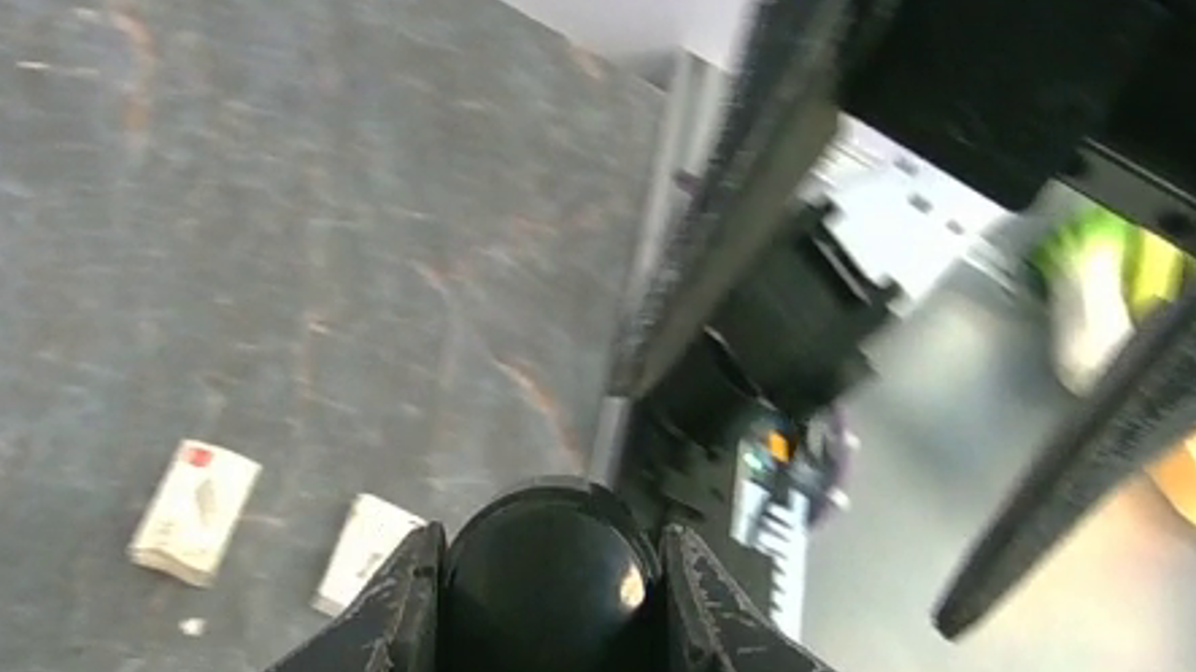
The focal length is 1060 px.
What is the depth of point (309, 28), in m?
0.603
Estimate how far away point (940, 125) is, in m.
0.191
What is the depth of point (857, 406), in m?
0.665
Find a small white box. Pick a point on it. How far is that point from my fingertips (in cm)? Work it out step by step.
Where the fingertips would meet: pixel (558, 550), depth ≈ 14.9 cm
Small white box: pixel (187, 527), depth ≈ 41.7 cm
Forward = object depth - fingertip depth = 41.7 - 14.9 = 26.8 cm
Right of the fingertips ≈ -15.0 cm
Down from the fingertips ≈ 2.7 cm
Total distance = √(forward² + right² + down²) = √(26.8² + (-15.0)² + 2.7²) = 30.8 cm
